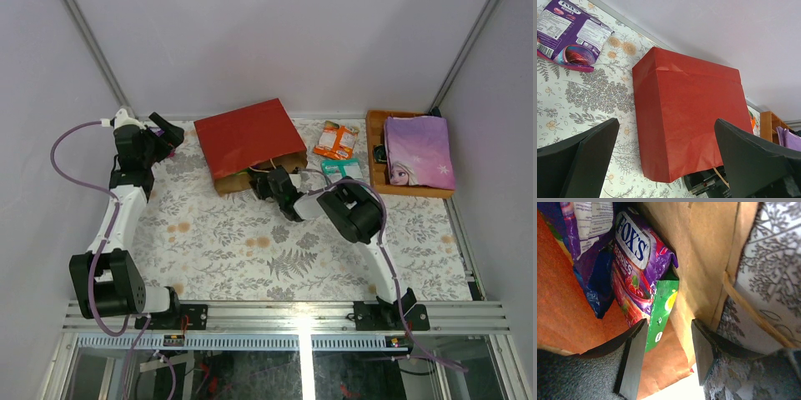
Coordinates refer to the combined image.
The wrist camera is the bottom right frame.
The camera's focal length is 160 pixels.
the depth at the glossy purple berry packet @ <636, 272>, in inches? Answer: Its depth is about 6.8 in.
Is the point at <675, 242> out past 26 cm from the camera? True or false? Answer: false
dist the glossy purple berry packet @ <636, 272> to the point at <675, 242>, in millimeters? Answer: The distance is about 65 mm.
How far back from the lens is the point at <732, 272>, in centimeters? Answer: Its depth is about 7.0 cm.
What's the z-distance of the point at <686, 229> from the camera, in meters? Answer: I'd say 0.096 m.
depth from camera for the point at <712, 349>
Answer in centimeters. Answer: Close to 8.1 cm.
